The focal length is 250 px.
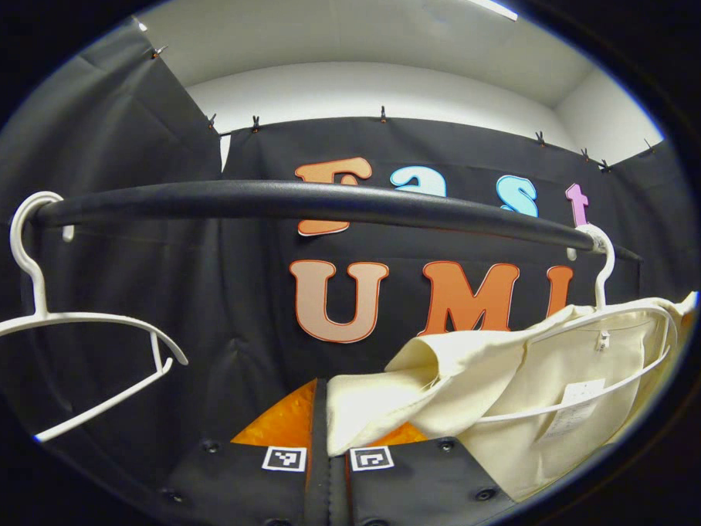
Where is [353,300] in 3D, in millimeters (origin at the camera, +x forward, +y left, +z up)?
(850, -11, -149)

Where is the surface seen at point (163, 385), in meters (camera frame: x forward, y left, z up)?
(0.475, 0.532, -0.404)

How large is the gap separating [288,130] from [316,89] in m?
0.356

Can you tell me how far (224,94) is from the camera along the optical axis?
1.002 meters

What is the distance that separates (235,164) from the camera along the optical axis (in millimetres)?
947

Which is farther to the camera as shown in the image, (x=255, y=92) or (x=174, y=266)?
(x=255, y=92)

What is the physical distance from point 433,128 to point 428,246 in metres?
0.639

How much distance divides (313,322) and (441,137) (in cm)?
102.8

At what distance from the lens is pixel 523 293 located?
781 mm

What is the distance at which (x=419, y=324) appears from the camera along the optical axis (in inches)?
32.05

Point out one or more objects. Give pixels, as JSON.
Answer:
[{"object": "hanger", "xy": [601, 285]}]

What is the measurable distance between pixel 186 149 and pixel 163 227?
35.2 cm

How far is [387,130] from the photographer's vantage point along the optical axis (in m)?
0.938

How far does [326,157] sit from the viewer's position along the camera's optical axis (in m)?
0.935

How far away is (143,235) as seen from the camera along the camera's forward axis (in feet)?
1.517

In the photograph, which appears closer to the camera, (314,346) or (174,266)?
(174,266)

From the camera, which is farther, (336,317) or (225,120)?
(225,120)

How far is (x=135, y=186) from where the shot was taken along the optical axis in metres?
0.410
